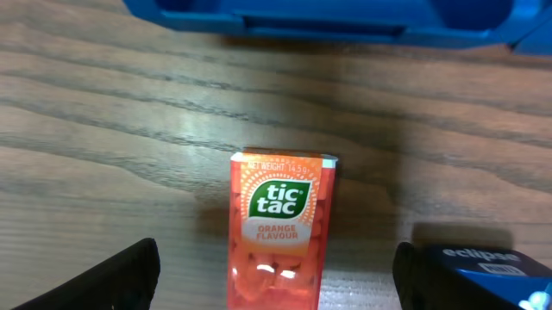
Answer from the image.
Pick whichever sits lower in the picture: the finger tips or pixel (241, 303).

pixel (241, 303)

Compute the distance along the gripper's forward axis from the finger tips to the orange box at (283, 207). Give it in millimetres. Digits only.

10

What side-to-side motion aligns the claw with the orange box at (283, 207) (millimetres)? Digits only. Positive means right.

4

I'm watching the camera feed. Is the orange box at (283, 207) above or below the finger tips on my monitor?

above

